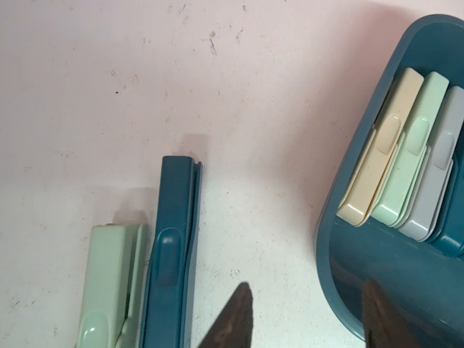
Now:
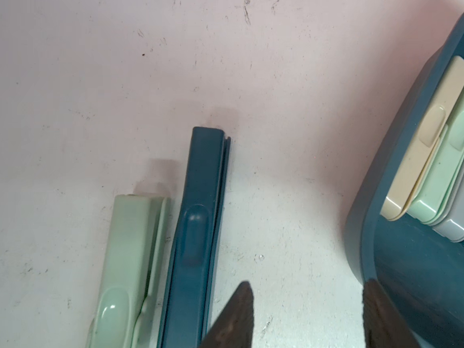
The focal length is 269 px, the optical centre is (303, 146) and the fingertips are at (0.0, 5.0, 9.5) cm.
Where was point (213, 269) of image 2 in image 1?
[187, 287]
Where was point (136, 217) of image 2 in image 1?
[112, 245]
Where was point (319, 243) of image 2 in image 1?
[292, 253]
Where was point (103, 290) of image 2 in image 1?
[83, 315]
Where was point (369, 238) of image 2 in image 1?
[324, 244]
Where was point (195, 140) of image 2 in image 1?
[165, 169]
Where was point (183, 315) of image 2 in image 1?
[160, 333]
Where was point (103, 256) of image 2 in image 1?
[83, 283]
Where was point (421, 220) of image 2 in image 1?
[386, 223]
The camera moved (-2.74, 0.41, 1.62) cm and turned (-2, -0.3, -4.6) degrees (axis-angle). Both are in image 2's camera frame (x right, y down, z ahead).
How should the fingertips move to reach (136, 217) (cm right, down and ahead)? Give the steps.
Match in image 1: (112, 245)
Lens distortion: small
Without the rotation = (112, 245) rotated by (2, 0.3, 4.6) degrees = (109, 219)
Parallax in x = 109 − 136 = -27 px
Pixels from centre = 109 − 303 = -194 px
Depth = (focal length × move right − pixels from centre × move ahead) / parallax = (269 × (-2.74) − (-194) × 1.62) / (-27) = (-737.06 − (-314.28)) / (-27) = -422.78 / (-27) = 15.7 cm
Right of the camera ≈ -9.8 cm
Down from the camera ≈ 3.8 cm
Offset = (right, down, depth) − fingertips = (-9.8, 3.8, 15.7) − (0.0, 5.0, 9.5) = (-9.8, -1.2, 6.2) cm
Is that point where the fingertips would close? no
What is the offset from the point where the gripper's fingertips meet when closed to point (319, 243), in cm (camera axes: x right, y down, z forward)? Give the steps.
Match in image 1: (292, 253)
Lens distortion: small
Without the rotation = (292, 253) rotated by (2, 0.3, 4.6) degrees = (285, 241)
Parallax in x = 285 − 319 = -34 px
Pixels from centre = 285 − 303 = -18 px
Depth = (focal length × move right − pixels from centre × move ahead) / parallax = (269 × (-2.74) − (-18) × 1.62) / (-34) = (-737.06 − (-29.16)) / (-34) = -707.9 / (-34) = 20.8 cm
Right of the camera ≈ 1.2 cm
Down from the camera ≈ 7.0 cm
Offset = (right, down, depth) − fingertips = (1.2, 7.0, 20.8) − (0.0, 5.0, 9.5) = (1.2, 2.0, 11.3) cm
Is that point where the fingertips would close? no
